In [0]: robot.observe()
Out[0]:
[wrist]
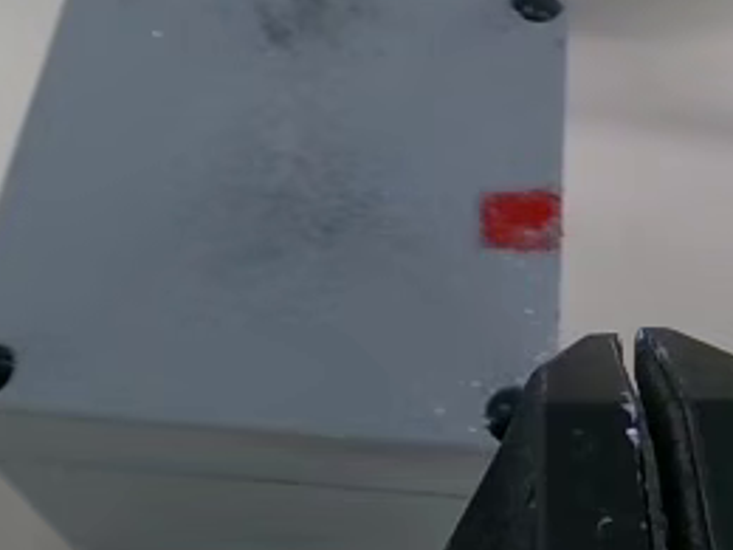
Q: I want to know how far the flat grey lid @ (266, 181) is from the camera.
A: 140 millimetres
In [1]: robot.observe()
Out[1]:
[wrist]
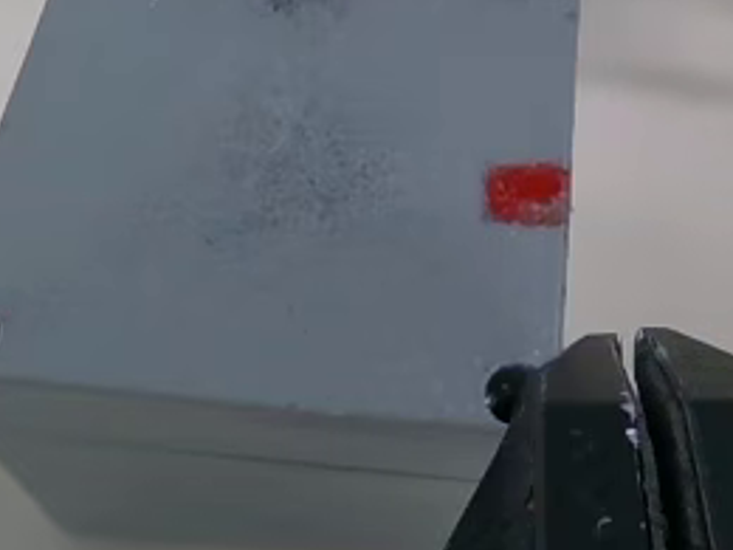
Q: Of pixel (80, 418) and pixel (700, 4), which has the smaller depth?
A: pixel (80, 418)
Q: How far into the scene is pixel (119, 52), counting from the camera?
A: 145 millimetres
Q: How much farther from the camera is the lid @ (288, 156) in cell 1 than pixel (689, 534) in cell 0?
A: 71 millimetres
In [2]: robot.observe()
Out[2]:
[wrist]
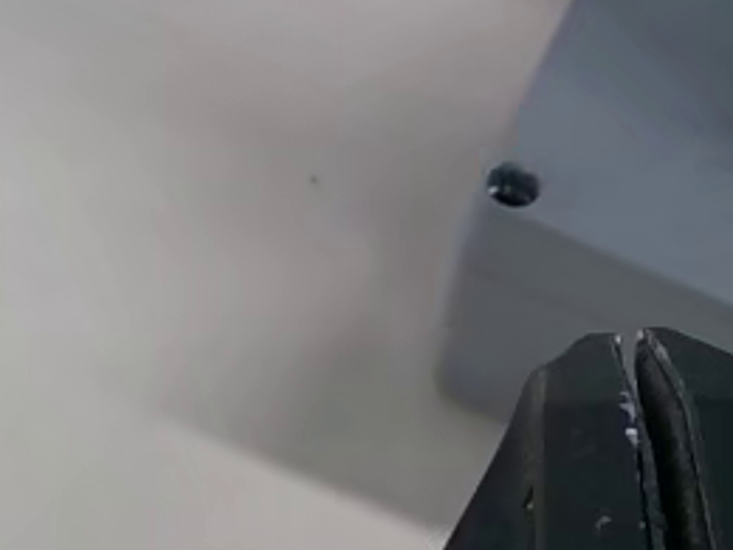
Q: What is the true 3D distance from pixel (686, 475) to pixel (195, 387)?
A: 134 millimetres
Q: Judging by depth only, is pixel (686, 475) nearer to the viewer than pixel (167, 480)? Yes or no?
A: yes
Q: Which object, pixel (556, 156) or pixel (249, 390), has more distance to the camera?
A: pixel (249, 390)
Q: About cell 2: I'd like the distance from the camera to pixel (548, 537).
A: 65 millimetres
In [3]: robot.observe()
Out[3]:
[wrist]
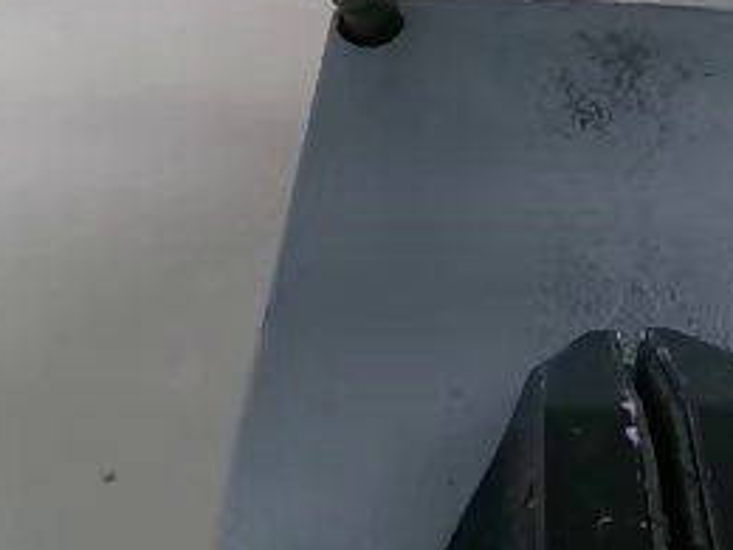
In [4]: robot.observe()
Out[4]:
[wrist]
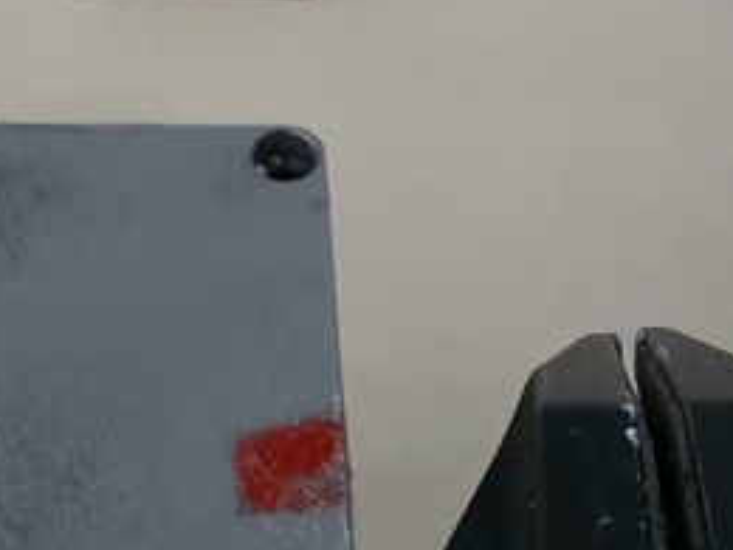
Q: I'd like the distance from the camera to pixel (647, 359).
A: 88 millimetres
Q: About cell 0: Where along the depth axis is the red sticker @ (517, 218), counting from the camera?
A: 137 millimetres
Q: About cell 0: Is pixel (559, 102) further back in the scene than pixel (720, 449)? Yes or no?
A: yes
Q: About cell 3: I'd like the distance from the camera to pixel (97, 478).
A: 168 millimetres
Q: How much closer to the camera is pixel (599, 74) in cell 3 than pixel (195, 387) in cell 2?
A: 76 millimetres
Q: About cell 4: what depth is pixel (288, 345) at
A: 120 millimetres
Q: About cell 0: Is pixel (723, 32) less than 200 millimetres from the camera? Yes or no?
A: no
